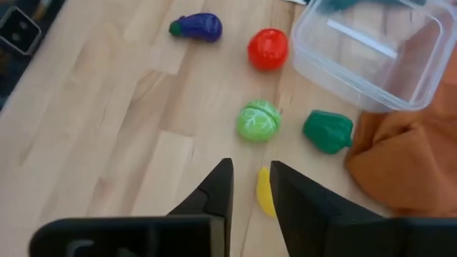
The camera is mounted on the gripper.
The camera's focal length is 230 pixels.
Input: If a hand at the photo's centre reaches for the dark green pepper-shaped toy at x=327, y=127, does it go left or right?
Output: Right
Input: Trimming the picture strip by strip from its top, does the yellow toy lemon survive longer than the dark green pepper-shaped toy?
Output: Yes
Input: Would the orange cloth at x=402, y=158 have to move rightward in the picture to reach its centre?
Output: No
